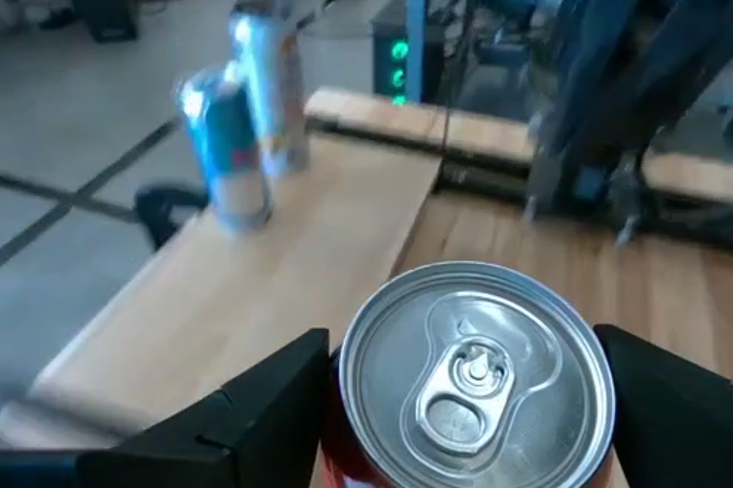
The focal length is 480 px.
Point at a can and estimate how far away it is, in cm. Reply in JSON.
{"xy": [213, 93], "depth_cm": 34.8}
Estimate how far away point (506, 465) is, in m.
0.073
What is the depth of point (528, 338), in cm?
8.9
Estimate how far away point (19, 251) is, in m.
1.628
